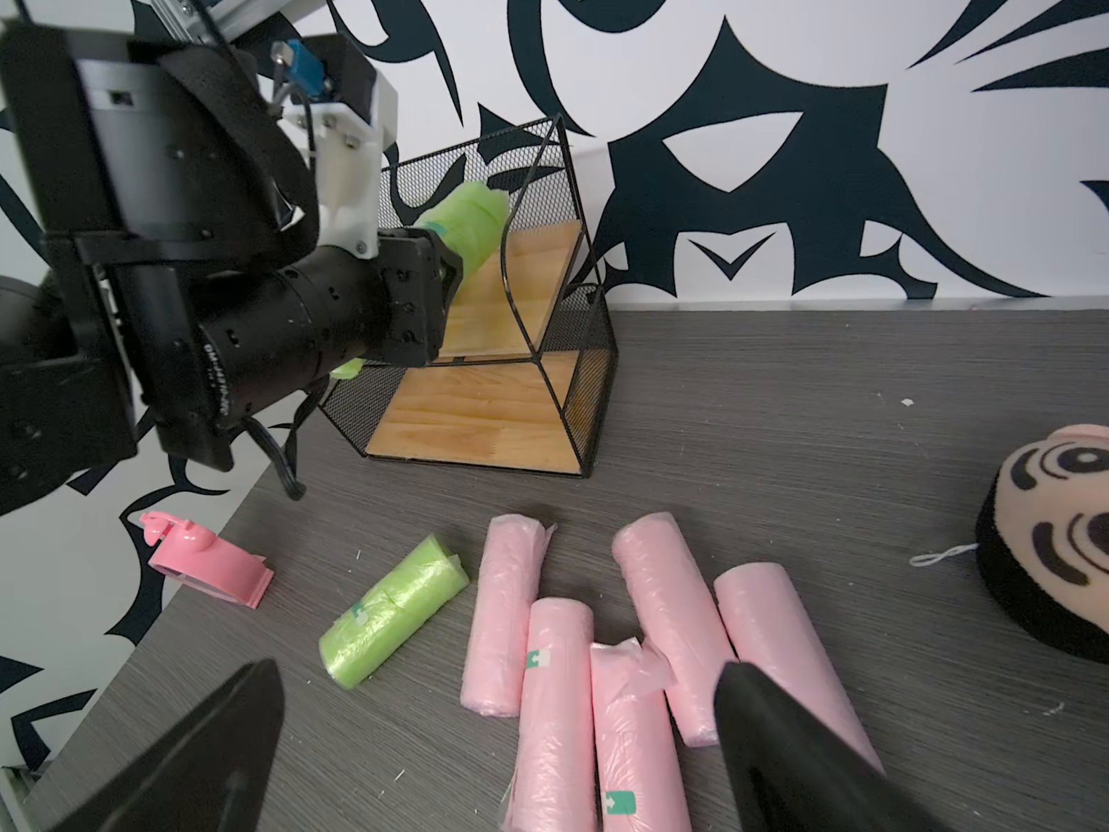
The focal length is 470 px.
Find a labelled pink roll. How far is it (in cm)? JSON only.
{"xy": [669, 592], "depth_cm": 33.1}
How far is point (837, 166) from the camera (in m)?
0.42
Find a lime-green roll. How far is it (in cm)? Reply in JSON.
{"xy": [426, 580], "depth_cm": 41.2}
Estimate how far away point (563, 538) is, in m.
0.44
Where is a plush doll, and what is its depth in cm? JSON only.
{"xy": [1058, 524], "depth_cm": 24.2}
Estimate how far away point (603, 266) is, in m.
0.60
